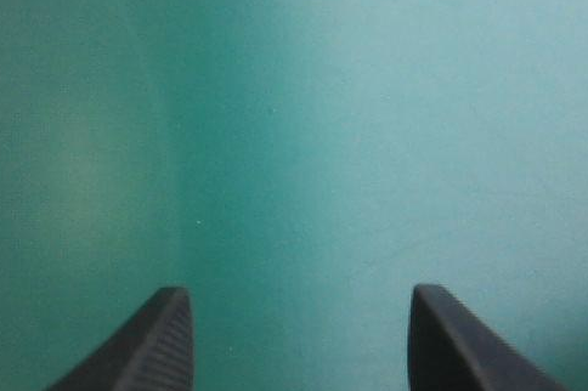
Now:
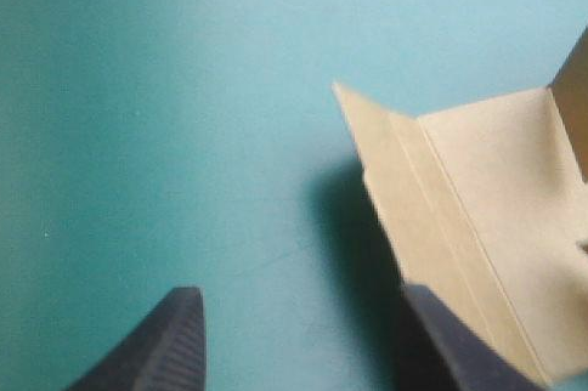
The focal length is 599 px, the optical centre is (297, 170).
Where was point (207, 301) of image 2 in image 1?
[342, 286]
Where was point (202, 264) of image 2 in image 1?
[336, 251]
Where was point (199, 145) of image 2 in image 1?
[331, 139]
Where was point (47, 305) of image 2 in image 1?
[203, 284]
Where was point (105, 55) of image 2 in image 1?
[244, 57]
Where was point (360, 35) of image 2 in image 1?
[488, 26]
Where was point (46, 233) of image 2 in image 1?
[199, 221]
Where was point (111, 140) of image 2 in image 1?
[251, 136]
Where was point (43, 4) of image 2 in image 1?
[189, 12]
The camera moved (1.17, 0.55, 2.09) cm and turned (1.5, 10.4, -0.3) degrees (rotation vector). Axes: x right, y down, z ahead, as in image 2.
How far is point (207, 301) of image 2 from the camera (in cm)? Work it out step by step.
In image 1: (342, 286)
Lens distortion: small
Corrected for the turn = (342, 286) rotated by (-1.5, -10.4, 0.3) degrees = (232, 303)
Disparity in x = 232 - 207 = 25 px
Pixels from centre = 232 - 297 = -65 px
Depth = (focal length * move right - pixels from centre * move ahead) / disparity = (599 * 1.17 - (-65) * 2.09) / 25 = (700.83 - (-135.85)) / 25 = 836.68 / 25 = 33.5 cm
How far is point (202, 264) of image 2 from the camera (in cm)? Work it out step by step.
In image 1: (336, 251)
Lens distortion: small
Corrected for the turn = (336, 251) rotated by (-1.5, -10.4, 0.3) degrees = (226, 267)
Disparity in x = 226 - 202 = 24 px
Pixels from centre = 226 - 297 = -71 px
Depth = (focal length * move right - pixels from centre * move ahead) / disparity = (599 * 1.17 - (-71) * 2.09) / 24 = (700.83 - (-148.39)) / 24 = 849.22 / 24 = 35.4 cm
